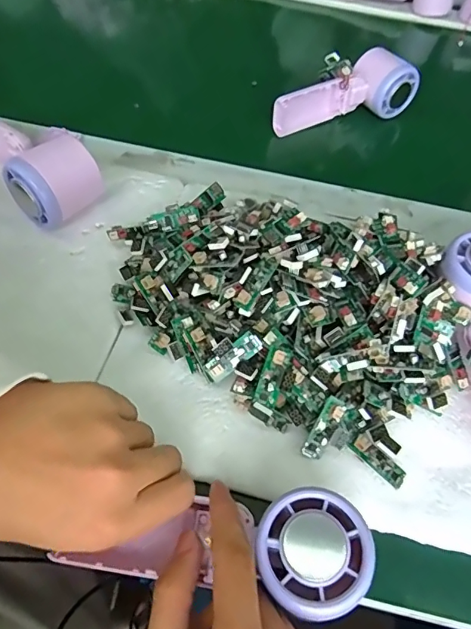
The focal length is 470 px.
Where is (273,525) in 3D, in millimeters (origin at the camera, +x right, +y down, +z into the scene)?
(19, 103, 232)

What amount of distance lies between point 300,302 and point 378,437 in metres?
0.10

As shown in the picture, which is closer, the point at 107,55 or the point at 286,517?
the point at 286,517

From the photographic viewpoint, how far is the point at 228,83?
37.69 inches

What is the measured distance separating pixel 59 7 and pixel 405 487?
37.42 inches

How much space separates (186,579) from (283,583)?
0.155 feet

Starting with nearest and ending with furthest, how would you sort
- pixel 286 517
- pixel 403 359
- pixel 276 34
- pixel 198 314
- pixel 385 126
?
pixel 286 517
pixel 403 359
pixel 198 314
pixel 385 126
pixel 276 34

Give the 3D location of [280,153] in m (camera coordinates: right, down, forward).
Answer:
(0.050, -0.179, 0.526)

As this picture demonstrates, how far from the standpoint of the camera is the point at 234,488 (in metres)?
0.28

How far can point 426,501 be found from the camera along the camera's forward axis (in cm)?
28.5

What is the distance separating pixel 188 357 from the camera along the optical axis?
0.32 m

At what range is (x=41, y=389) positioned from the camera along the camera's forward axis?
0.720ft

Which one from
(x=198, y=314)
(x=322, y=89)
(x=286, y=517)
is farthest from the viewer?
(x=322, y=89)

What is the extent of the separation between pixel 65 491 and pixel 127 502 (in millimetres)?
28

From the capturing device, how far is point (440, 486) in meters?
0.29

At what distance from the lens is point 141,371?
0.32m

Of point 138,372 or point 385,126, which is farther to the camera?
point 385,126

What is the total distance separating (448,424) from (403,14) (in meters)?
0.63

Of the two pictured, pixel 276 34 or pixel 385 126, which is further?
pixel 276 34

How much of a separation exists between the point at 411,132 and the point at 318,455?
696mm

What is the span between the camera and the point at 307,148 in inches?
21.21

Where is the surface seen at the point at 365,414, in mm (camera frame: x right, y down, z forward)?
(82, 63, 300)

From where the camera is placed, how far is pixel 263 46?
2.932 ft
